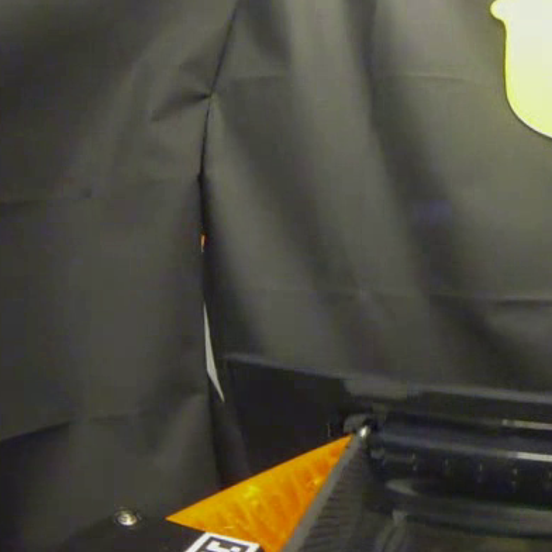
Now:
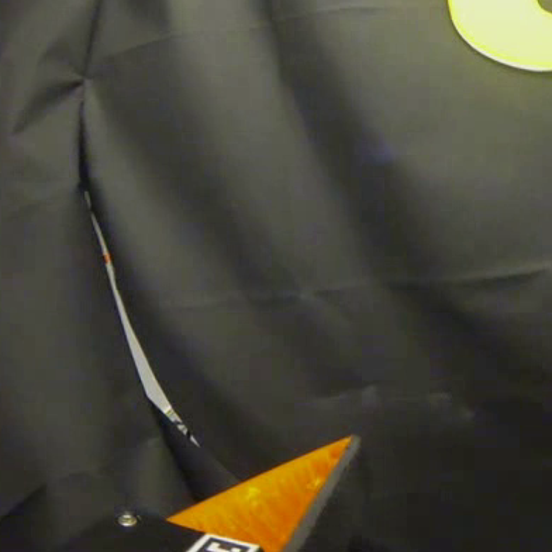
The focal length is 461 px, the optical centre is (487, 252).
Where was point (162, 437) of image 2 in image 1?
[207, 396]
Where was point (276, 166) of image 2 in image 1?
[358, 191]
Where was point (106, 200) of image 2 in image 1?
[214, 193]
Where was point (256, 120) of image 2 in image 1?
[348, 154]
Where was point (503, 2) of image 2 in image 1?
[547, 85]
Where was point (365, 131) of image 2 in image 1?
[430, 174]
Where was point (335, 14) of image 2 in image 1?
[419, 81]
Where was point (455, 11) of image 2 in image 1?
[509, 90]
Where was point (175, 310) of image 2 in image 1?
[250, 291]
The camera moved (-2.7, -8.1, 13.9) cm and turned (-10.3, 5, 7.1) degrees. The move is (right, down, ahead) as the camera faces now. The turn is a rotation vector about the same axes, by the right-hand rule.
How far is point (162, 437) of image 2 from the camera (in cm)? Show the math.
Match in image 1: (207, 396)
Lens distortion: too large to triangulate
Estimated depth: about 46.7 cm
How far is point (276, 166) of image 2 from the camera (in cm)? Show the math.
Match in image 1: (358, 191)
Lens distortion: too large to triangulate
Estimated depth: about 49.7 cm
